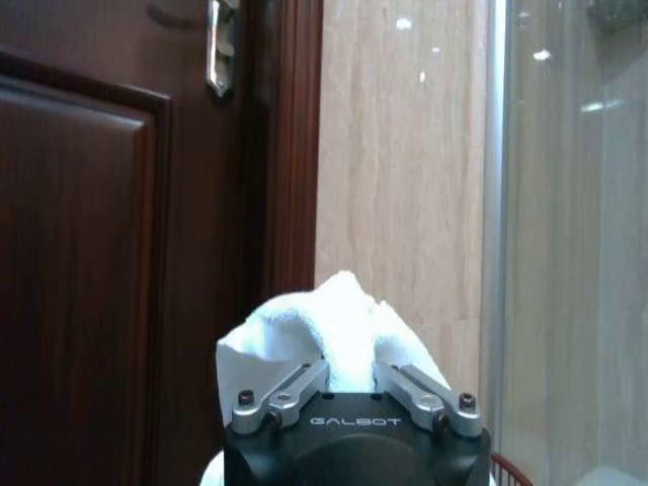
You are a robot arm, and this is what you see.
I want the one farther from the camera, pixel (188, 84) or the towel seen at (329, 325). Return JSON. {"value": "pixel (188, 84)"}
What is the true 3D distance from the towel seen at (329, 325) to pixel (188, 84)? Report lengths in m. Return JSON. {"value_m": 0.445}
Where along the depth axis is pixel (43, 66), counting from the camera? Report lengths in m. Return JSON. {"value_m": 0.420}
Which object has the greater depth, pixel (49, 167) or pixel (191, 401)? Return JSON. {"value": "pixel (191, 401)"}
